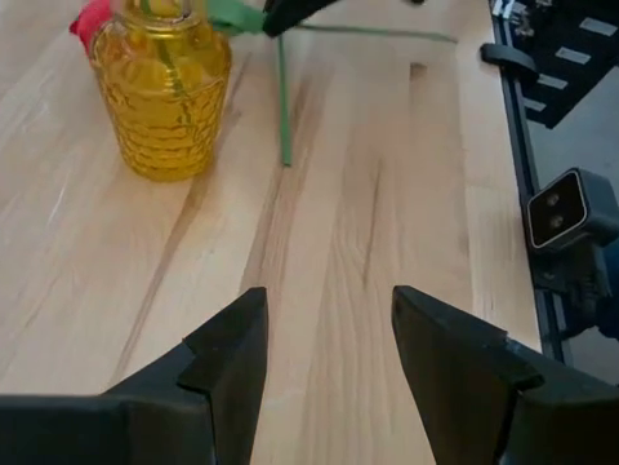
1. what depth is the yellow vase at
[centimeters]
Approx. 20cm
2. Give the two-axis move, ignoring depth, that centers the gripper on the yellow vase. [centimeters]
Left 7cm; up 5cm
